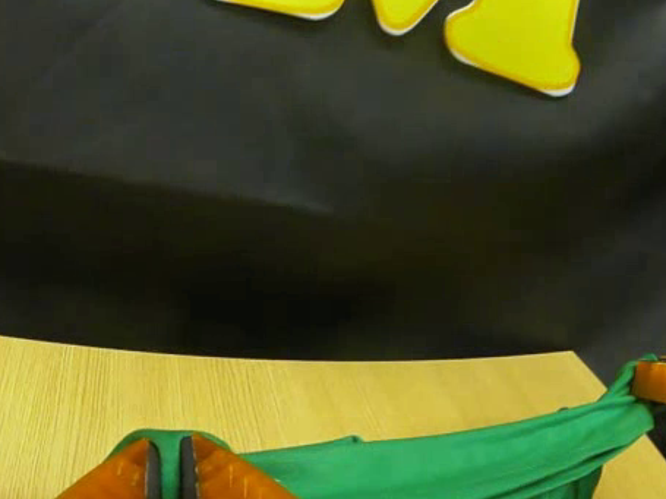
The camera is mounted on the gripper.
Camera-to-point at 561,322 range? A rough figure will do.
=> 24 inches
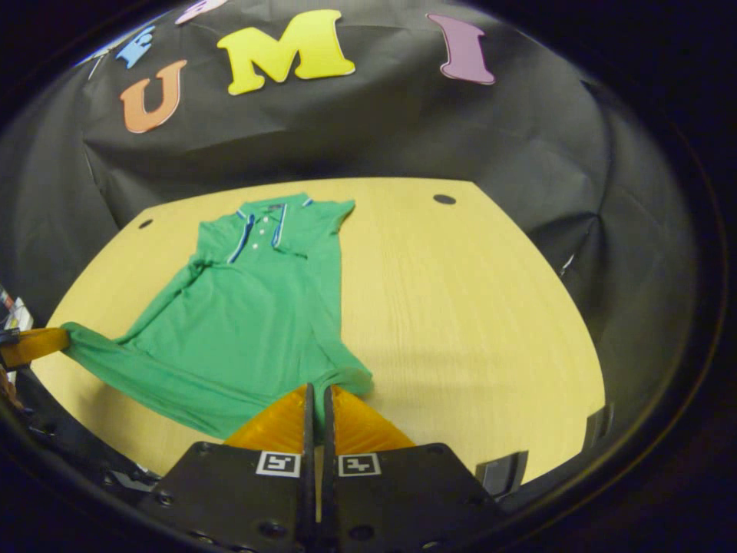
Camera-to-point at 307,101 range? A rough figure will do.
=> 18 inches
